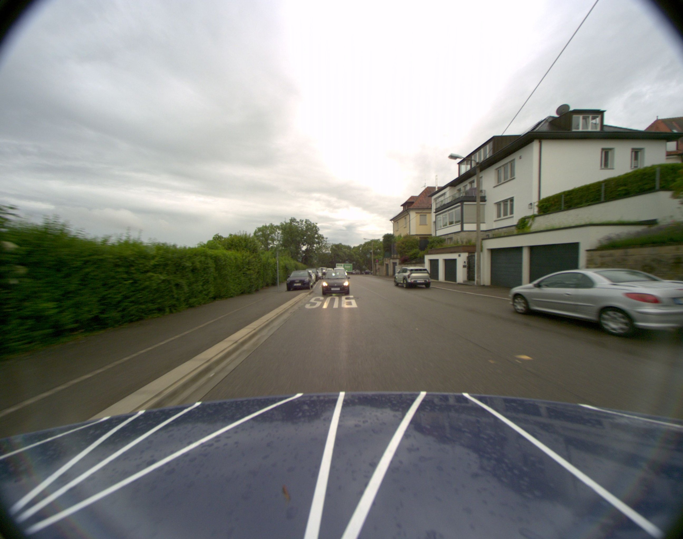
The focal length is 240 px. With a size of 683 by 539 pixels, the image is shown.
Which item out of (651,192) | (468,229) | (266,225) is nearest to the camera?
(651,192)

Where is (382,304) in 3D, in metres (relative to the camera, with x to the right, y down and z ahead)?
(1.82, 1.47, 10.99)

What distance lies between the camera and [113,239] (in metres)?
6.84

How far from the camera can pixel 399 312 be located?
8970 mm

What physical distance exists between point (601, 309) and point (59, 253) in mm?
11119

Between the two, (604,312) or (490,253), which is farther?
(490,253)

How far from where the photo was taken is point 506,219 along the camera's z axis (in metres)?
21.6

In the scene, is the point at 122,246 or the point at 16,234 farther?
the point at 122,246

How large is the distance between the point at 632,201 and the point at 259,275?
2032 centimetres

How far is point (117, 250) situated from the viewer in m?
6.45

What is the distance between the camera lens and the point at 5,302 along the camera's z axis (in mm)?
4017

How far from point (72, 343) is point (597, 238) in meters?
16.5

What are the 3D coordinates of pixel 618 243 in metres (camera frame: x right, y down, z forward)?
(9.68, -1.01, 8.43)

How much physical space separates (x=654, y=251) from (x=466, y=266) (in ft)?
35.3

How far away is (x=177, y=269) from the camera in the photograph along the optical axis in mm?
8137

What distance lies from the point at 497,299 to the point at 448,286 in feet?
24.4

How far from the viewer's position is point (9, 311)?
4.05 m

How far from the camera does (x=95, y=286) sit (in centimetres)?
550

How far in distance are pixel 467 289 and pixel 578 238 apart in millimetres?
6421

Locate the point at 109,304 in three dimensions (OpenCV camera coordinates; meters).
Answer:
(-5.64, 0.79, 5.80)

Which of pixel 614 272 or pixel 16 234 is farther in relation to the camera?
pixel 614 272

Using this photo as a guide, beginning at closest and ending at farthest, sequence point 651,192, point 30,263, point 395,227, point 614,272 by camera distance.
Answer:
1. point 30,263
2. point 614,272
3. point 651,192
4. point 395,227

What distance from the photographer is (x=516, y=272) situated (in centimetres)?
1352
